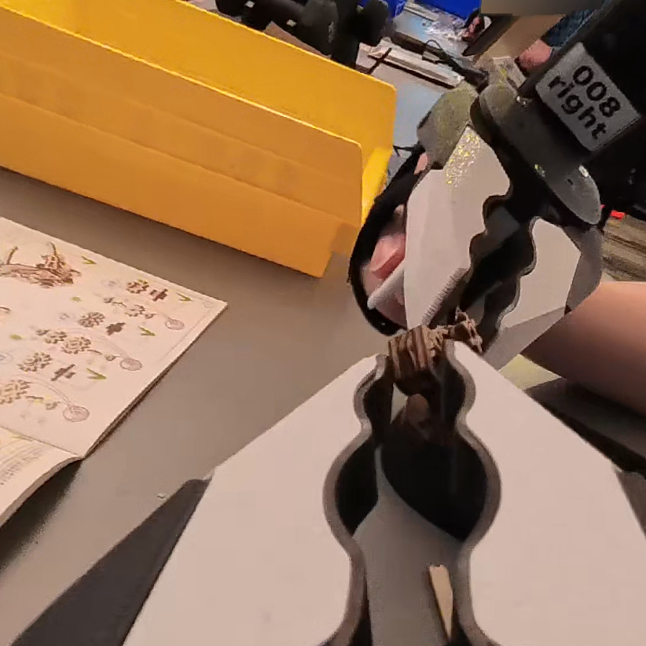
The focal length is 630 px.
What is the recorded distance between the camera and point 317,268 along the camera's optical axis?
0.468m

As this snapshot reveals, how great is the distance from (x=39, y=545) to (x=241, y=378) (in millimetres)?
137

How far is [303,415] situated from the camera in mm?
110

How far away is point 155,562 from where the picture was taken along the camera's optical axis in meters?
0.082

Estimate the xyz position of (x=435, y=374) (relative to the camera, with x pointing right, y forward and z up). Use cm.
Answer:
(2.5, 13.7, -1.2)

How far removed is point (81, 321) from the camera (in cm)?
35.9

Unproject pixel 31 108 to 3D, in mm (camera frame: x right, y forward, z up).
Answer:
(-175, 453, 127)

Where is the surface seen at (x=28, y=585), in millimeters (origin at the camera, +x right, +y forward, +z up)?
(-99, 225, -92)

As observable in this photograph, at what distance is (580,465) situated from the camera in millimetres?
90

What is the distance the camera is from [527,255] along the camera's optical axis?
0.229 metres

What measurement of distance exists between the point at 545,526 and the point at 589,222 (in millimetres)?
208

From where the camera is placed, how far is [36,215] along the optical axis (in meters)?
0.441

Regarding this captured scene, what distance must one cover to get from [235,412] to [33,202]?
0.222 meters

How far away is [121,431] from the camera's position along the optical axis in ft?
0.977

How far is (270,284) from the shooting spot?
0.449 meters
